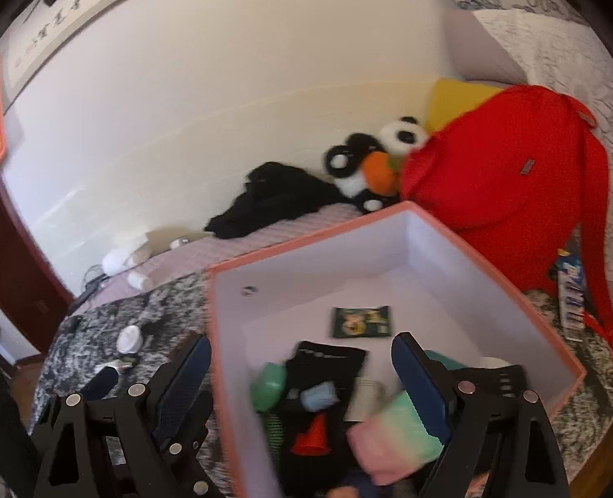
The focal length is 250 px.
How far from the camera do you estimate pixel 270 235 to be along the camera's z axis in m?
0.618

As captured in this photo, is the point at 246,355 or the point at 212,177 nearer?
the point at 246,355

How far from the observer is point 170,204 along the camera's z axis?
0.695m

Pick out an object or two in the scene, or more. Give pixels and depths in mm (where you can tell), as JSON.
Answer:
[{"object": "black pouch", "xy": [328, 367], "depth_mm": 298}, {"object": "red cone", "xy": [313, 435], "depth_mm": 207}, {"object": "pastel sponge-like block", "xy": [393, 437]}, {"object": "packet", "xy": [361, 322], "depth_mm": 361}]

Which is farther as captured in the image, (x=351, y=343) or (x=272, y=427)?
(x=351, y=343)

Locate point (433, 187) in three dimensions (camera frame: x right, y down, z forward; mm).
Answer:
(220, -111, 394)

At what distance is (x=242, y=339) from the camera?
0.366 metres

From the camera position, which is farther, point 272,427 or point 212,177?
point 212,177

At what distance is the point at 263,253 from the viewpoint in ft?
1.115

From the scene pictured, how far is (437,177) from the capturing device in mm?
389

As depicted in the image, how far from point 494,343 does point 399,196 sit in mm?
387

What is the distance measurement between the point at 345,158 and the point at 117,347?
0.677 metres

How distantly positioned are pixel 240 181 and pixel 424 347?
2.088 ft

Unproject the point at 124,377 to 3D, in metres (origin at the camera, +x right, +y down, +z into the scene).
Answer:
(-0.348, 0.237, 0.343)

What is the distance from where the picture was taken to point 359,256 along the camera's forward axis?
1.306 feet

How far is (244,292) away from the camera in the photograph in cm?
36.3

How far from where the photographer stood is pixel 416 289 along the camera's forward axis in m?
0.391

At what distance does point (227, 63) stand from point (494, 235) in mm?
720
